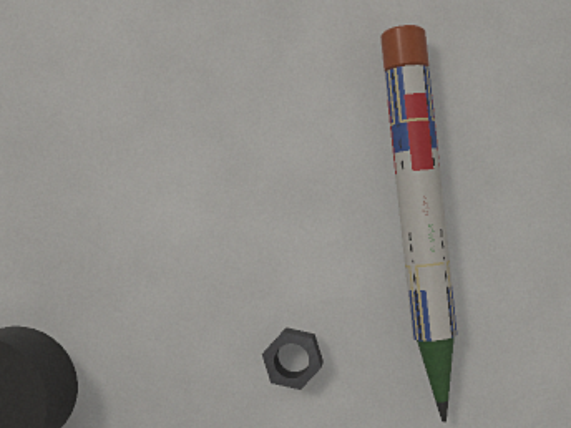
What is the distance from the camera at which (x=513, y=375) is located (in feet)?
0.738

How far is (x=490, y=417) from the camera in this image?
226 mm

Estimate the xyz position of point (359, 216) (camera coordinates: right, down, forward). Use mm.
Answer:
(28, 1, 234)

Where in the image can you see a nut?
(281, 372)

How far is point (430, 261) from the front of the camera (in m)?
0.214

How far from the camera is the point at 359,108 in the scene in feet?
0.768

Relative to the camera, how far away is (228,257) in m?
0.240

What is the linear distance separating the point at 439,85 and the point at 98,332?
0.159 m

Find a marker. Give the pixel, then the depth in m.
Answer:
(420,203), 0.214 m

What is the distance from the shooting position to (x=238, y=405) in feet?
0.785

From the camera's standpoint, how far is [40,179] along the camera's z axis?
25.0 cm

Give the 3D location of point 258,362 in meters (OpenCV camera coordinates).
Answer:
(-0.010, 0.056, 0.238)

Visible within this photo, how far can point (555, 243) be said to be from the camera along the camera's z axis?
0.223 m
